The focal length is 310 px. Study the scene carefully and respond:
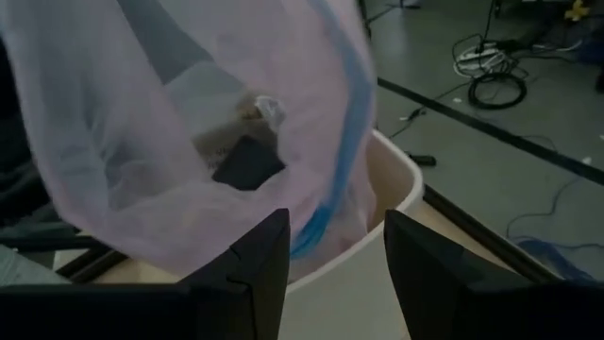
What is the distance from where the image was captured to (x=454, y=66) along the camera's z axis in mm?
2226

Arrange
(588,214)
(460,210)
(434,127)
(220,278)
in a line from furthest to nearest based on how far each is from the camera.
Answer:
(434,127) → (588,214) → (460,210) → (220,278)

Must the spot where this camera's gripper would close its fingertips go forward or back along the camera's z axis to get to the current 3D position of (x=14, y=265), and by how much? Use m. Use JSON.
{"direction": "forward", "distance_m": 0.368}

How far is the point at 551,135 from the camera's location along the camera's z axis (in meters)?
1.606

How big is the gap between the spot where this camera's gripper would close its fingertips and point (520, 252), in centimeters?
45.3

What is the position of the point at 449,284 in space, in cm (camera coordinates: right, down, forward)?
(2.9, 2.4, 6.3)

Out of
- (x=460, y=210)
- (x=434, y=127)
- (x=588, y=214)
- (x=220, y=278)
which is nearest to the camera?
(x=220, y=278)

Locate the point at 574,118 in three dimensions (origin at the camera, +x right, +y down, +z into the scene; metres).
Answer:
(1.436, -0.285, 1.641)

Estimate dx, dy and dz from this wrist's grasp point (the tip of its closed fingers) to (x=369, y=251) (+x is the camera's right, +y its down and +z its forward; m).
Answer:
(0.034, 0.042, 0.119)

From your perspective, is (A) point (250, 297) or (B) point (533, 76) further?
(B) point (533, 76)

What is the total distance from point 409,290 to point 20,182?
1022 millimetres

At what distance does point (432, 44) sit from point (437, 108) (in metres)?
0.814

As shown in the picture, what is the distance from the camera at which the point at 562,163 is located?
1467 millimetres

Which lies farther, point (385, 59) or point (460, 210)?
point (385, 59)

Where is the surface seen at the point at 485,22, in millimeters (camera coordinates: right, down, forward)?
(1464, -1246, 2526)

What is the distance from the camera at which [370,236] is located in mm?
223

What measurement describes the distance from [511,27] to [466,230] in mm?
2560

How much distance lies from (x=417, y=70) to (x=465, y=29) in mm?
668

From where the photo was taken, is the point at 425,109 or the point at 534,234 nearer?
the point at 534,234

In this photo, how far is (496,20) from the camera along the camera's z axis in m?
2.489

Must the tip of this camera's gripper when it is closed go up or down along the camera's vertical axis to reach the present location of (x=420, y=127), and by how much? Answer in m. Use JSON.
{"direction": "up", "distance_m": 0.294}

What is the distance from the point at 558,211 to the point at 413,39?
6.369 ft

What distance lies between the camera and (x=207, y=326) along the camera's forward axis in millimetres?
42

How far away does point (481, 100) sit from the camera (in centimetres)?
194.5

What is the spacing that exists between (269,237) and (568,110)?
7.211 ft

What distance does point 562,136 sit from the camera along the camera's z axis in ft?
5.195

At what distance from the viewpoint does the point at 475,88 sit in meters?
2.028
